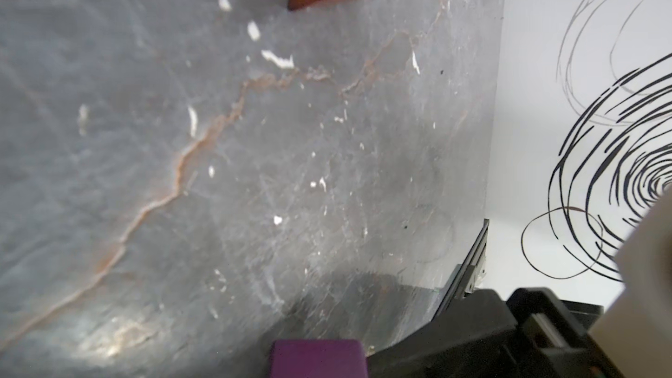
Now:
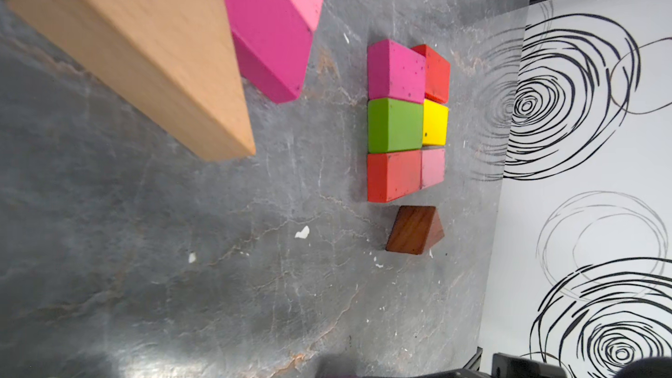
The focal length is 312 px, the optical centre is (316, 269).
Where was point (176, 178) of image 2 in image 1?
out of view
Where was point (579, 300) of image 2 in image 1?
[616, 126]
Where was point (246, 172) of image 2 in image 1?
out of view
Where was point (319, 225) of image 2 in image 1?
out of view
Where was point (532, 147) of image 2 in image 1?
out of view
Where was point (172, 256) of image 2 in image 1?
out of view
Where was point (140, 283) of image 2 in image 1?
out of view
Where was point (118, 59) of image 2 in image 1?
out of view
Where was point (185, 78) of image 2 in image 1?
out of view
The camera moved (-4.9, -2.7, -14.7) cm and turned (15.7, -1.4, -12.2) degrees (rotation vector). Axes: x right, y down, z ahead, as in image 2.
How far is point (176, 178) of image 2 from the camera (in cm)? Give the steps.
Same point in image 1: out of view, so can't triangulate
Depth ≈ 10.8 cm
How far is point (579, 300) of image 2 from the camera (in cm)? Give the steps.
Same point in image 1: (616, 126)
Lens distortion: small, but non-square pixels can throw off triangulation
Depth ≈ 62.6 cm
